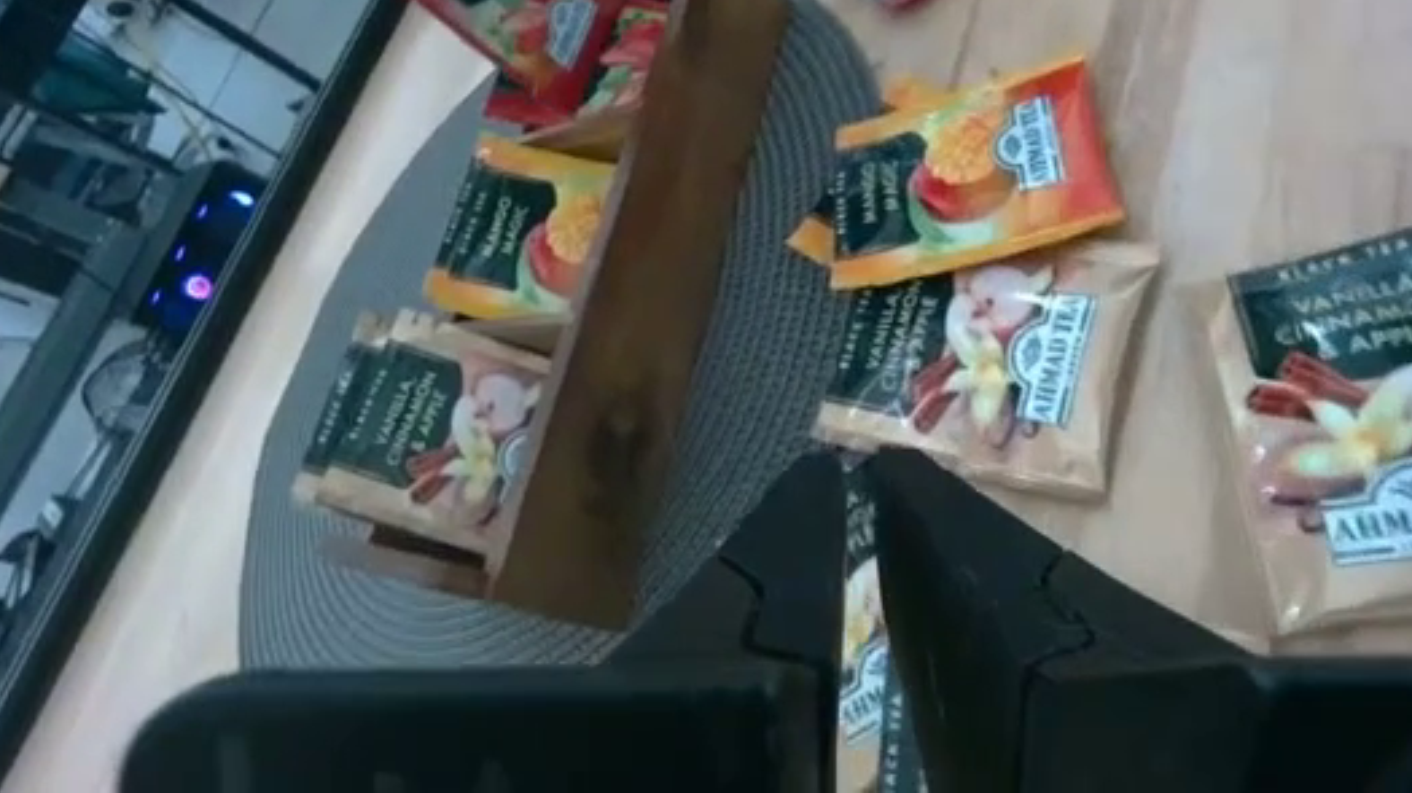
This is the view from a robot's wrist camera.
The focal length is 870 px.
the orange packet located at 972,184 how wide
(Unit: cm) Approximately 7.6 centimeters.
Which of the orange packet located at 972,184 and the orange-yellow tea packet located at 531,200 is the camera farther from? The orange-yellow tea packet sits farther back.
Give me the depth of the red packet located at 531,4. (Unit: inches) 12.2 inches from the camera.
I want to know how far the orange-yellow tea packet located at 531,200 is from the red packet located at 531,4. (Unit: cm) I'd say 7.0 centimeters.
